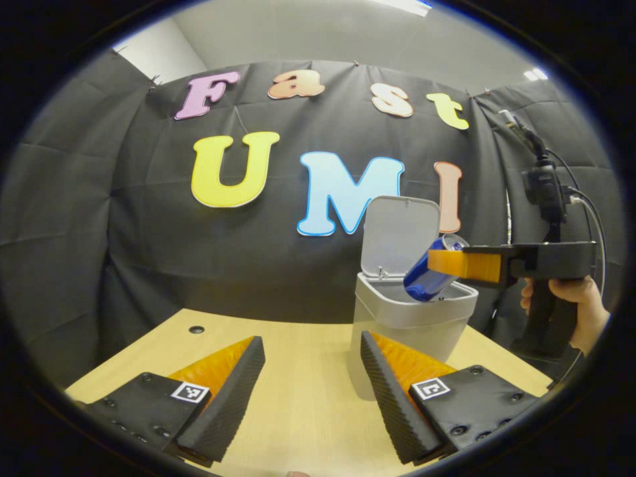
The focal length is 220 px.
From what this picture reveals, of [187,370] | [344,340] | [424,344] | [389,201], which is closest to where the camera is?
[187,370]

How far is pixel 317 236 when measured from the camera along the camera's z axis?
0.75 m

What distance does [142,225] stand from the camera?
0.68 metres

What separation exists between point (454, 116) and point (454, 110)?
54 mm

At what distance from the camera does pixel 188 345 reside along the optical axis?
0.51m

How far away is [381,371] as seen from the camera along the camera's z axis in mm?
91

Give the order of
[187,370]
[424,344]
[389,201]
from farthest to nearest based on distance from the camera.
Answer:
[389,201] > [424,344] > [187,370]

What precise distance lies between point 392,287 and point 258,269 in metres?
0.48

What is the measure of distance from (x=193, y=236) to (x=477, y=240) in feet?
4.04

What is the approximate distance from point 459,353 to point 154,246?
125.3 centimetres

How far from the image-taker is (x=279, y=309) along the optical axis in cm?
77.0

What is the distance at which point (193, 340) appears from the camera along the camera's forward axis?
0.54m

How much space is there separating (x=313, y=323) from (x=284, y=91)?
113.9 centimetres

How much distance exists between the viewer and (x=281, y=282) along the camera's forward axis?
2.487 feet

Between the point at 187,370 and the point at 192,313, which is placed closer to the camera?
the point at 187,370

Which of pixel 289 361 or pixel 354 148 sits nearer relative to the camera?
pixel 289 361

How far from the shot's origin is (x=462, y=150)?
74.6 centimetres

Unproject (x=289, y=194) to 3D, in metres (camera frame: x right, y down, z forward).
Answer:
(-0.099, -0.178, 0.730)

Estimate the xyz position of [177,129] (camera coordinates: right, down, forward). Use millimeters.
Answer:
(-612, -561, 668)

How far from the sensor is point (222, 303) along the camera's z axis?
0.75 m

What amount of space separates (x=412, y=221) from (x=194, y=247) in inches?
29.57

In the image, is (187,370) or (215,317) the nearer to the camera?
(187,370)

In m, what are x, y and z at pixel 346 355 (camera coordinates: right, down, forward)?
(0.093, 0.414, 0.567)
